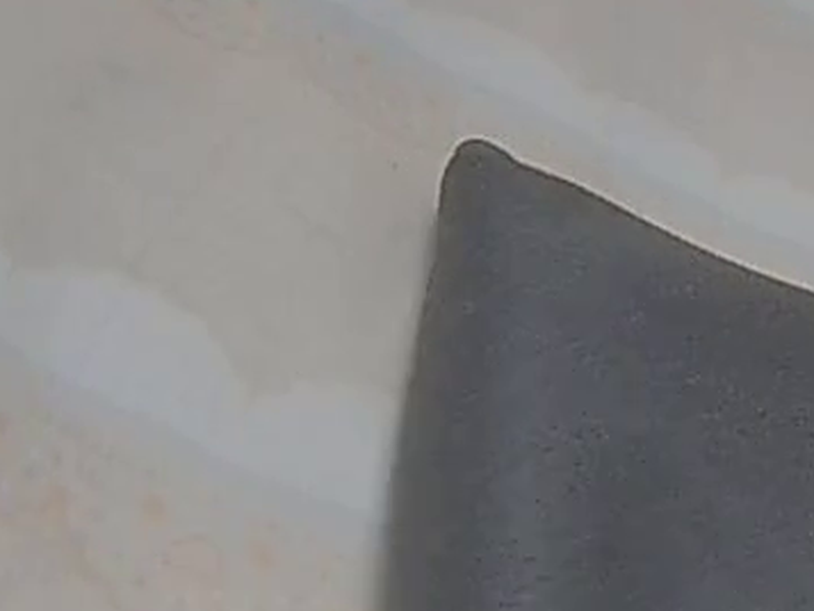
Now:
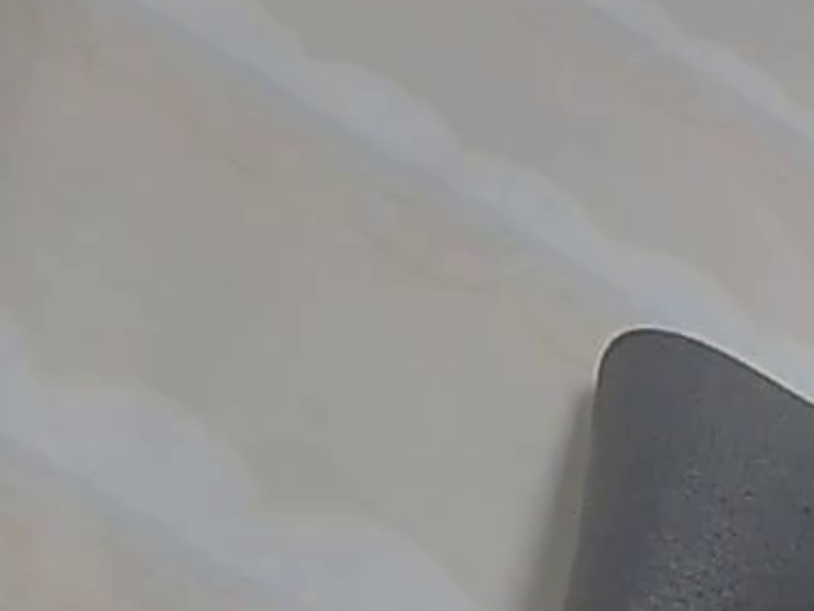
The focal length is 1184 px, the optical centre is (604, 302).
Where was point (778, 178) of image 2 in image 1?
out of view
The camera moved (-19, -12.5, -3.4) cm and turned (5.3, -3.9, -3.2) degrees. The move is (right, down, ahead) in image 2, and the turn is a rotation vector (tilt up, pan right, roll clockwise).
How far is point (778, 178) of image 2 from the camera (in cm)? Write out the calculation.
Same point in image 1: out of view, so can't triangulate
Depth: about 22.8 cm
